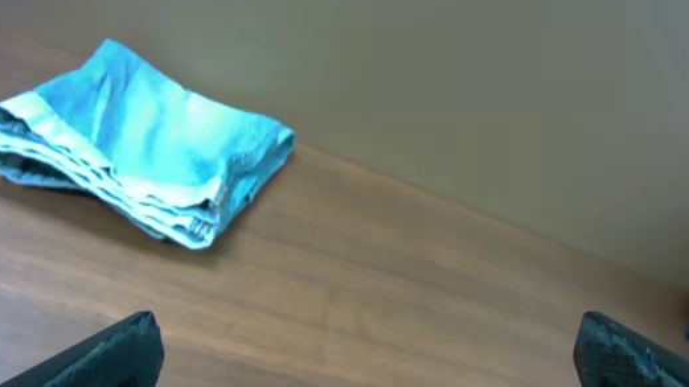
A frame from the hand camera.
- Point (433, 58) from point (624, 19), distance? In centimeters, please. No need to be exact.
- 25 centimeters.
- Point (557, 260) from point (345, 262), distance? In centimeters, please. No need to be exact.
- 40 centimeters.
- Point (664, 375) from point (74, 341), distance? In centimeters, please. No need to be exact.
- 32 centimeters.
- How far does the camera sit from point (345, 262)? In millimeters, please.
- 457 millimeters.
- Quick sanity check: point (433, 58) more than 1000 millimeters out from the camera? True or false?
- False.
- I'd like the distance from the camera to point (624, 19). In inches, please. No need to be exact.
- 20 inches.
